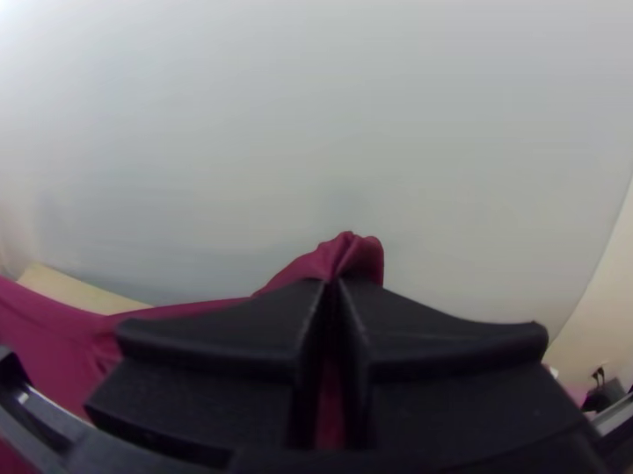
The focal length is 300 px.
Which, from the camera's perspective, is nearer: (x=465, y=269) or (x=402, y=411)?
(x=402, y=411)

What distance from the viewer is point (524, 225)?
449 millimetres

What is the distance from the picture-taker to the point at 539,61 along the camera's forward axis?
11.85 inches

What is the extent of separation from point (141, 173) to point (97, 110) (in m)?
0.145

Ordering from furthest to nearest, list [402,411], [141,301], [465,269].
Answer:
[141,301] → [465,269] → [402,411]

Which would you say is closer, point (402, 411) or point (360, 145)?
point (402, 411)

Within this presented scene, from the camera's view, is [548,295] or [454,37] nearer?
[454,37]

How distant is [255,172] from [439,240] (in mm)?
313

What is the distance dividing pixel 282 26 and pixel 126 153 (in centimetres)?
32.7

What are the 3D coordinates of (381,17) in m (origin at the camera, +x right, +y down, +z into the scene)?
(0.079, -0.278, 0.302)

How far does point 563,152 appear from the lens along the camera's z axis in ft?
1.219

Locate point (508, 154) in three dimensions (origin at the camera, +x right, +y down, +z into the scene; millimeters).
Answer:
(297, -122, 386)

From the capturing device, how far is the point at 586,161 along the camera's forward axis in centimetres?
37.3

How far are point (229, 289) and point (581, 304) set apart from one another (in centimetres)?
84.6

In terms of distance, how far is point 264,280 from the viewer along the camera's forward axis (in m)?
0.535

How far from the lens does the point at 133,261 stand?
1.782 feet

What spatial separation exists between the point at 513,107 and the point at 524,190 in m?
0.146

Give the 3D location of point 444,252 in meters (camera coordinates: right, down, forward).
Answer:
(0.218, 0.030, 0.486)

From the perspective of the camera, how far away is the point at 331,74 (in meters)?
0.350

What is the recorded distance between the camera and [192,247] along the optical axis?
20.12 inches

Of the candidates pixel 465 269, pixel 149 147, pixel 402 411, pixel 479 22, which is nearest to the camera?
pixel 402 411

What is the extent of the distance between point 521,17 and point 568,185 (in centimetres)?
31.0

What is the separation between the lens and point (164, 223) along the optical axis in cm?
49.0
